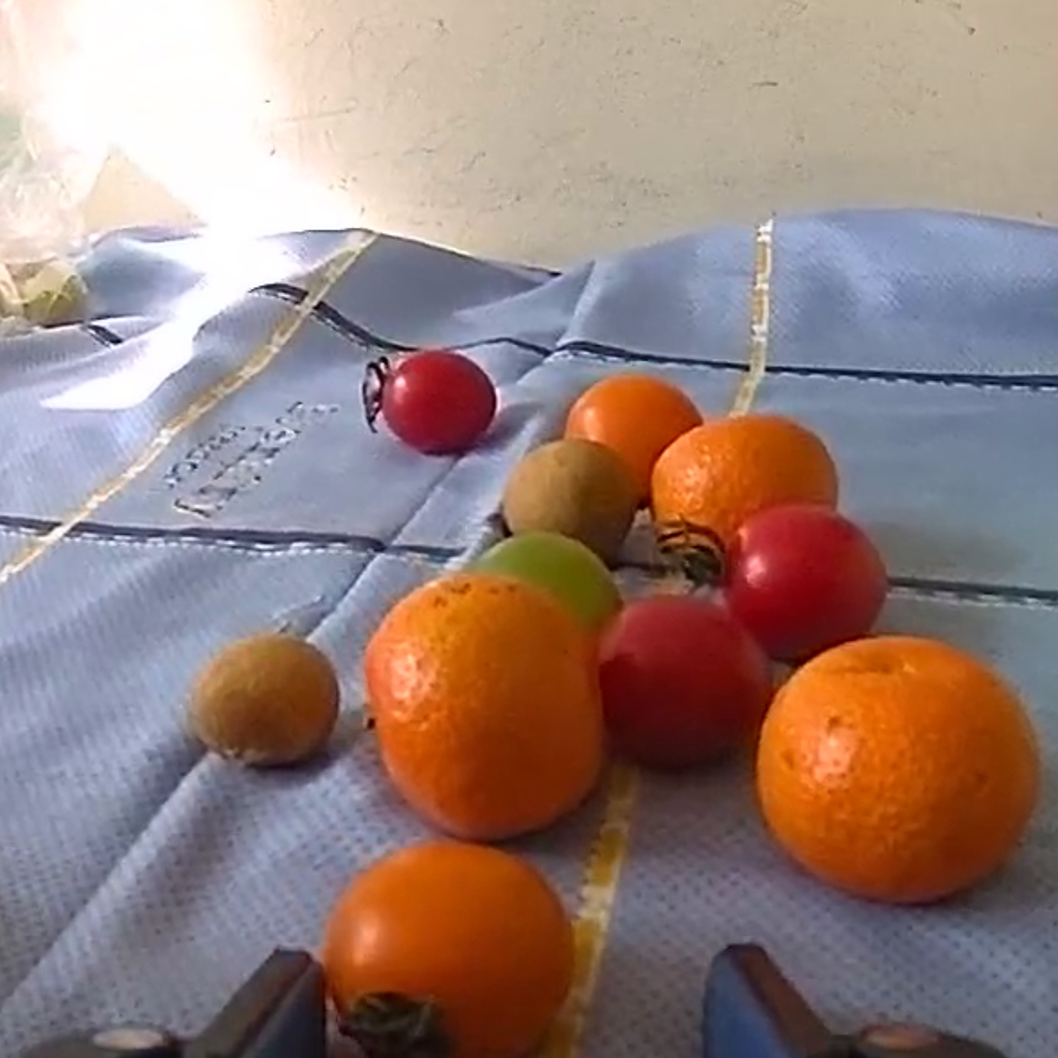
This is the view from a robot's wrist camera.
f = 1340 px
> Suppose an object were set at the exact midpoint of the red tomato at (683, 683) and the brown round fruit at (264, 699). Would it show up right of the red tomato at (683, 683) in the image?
No
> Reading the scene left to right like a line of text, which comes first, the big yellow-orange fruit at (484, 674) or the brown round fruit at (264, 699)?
The brown round fruit
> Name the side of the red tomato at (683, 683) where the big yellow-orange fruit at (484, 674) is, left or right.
Left
